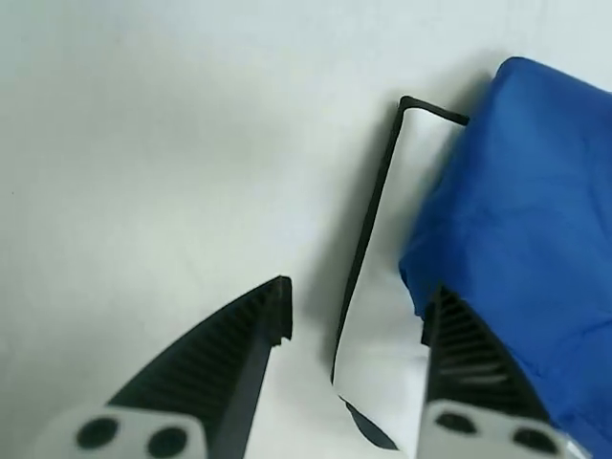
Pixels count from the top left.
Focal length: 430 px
If I'm looking through this camera, how far away is the surface at 353,227? Tell me briefly.
Around 0.213 metres.

Say the depth of the surface at 463,239. Answer in a sentence.
Its depth is about 0.163 metres.

What distance separates the surface at 205,191 from the camera? Tell me briefly.
Around 0.206 metres.

What distance is the surface at 185,426 from the camera at? Answer in a sentence.
It's 0.074 metres away.

Taking depth into account, what's the distance between the surface at 205,191 and the surface at 181,141? Answer in a sentence.
That's roughly 0.026 metres.

